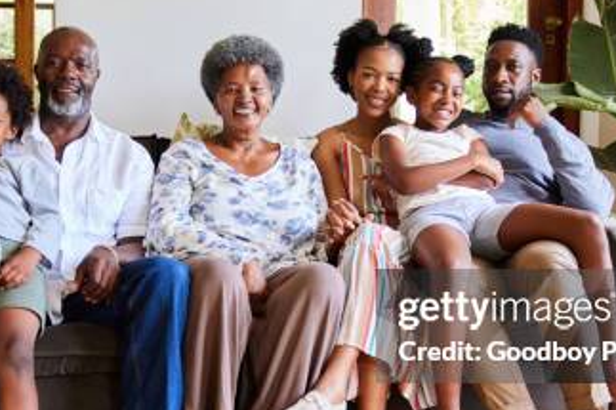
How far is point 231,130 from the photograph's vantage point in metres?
2.55

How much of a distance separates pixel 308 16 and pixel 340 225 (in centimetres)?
146

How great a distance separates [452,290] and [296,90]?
1609mm

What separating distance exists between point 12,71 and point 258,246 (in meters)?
0.76

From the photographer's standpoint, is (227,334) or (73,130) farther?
(73,130)

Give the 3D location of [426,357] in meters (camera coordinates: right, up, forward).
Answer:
(0.28, -0.36, 2.30)

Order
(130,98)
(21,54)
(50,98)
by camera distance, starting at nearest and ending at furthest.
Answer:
(50,98)
(130,98)
(21,54)

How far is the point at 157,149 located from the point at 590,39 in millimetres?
1598

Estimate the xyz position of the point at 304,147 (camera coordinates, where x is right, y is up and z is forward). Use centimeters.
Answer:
(-1, 16, 279)

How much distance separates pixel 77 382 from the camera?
227 cm

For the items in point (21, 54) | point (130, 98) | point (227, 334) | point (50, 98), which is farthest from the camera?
point (21, 54)

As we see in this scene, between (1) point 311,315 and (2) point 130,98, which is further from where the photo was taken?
(2) point 130,98

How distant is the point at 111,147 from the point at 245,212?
0.43 m

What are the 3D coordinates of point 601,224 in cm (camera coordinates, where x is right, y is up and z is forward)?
(71, -5, 239)

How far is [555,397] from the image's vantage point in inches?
96.5

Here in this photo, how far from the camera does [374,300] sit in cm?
229

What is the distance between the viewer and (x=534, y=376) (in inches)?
94.3

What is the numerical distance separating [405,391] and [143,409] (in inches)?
24.2

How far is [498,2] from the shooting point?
409cm

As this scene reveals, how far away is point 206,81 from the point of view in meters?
2.64

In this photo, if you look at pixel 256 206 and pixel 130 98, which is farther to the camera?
pixel 130 98

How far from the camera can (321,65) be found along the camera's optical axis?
373cm

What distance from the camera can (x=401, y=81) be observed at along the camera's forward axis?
2795 millimetres
